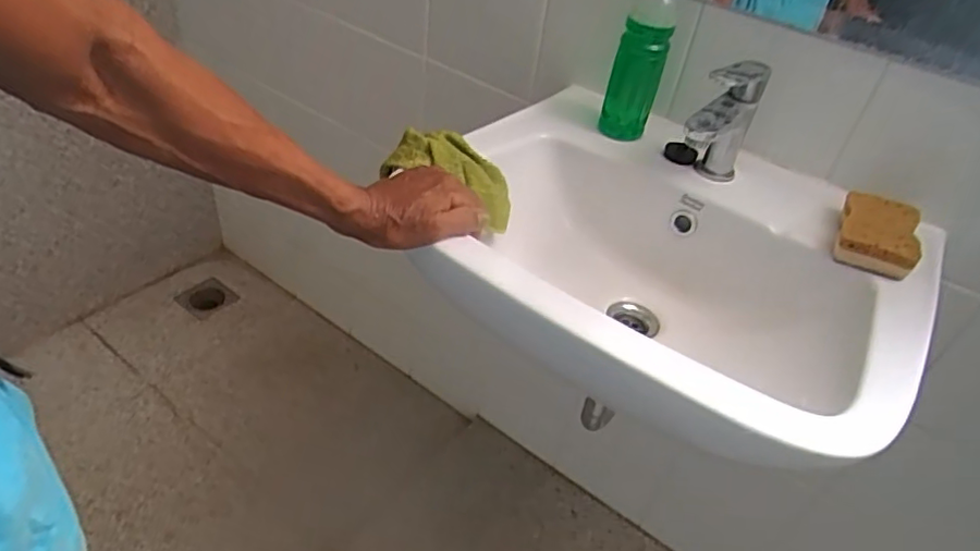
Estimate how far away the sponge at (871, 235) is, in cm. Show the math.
Endpoints: (838, 229), (922, 254)
True size ≈ 8.8 cm
Size in pixels = sqrt((922 - 838)^2 + (254 - 229)^2) = 88 px
Focal length ≈ 630 px
Depth = focal length * true size / size in pixels = 630 * 8.8 / 88 = 63.0 cm
